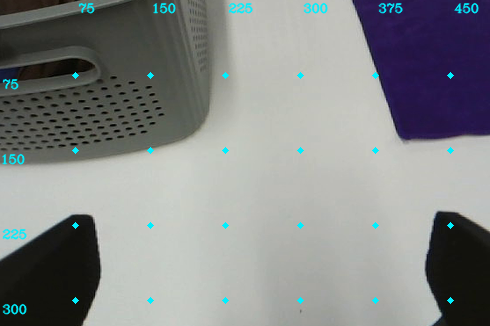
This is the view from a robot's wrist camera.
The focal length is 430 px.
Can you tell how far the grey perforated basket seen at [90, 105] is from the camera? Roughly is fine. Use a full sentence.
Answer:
From the viewpoint of this photo, the grey perforated basket seen at [90, 105] is 34 cm away.
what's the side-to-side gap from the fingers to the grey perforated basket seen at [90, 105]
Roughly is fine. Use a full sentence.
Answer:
The left/right gap between the gripper fingers and the grey perforated basket seen at [90, 105] measures 13 cm left.
